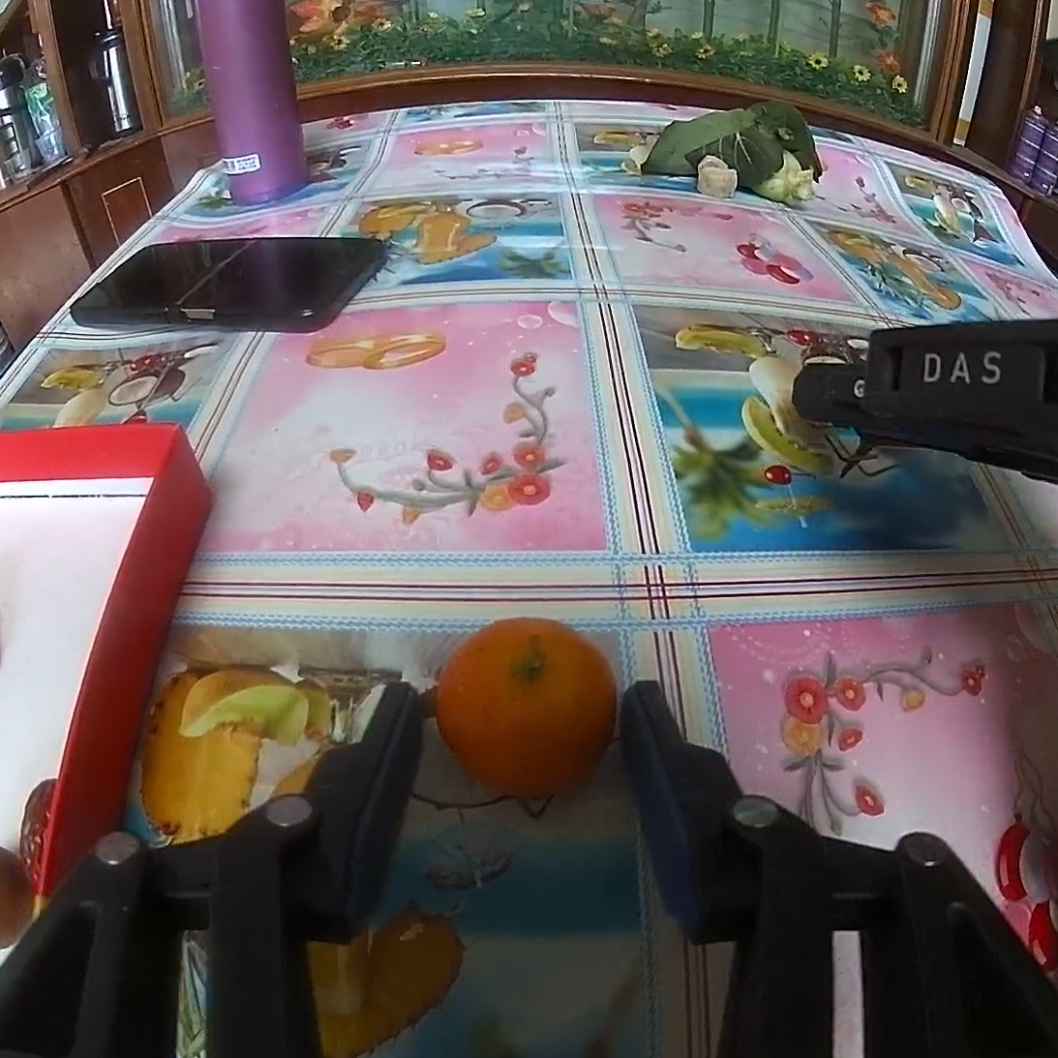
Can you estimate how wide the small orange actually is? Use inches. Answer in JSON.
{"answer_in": 1.4}
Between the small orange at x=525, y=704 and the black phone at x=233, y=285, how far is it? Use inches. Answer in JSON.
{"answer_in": 9.5}
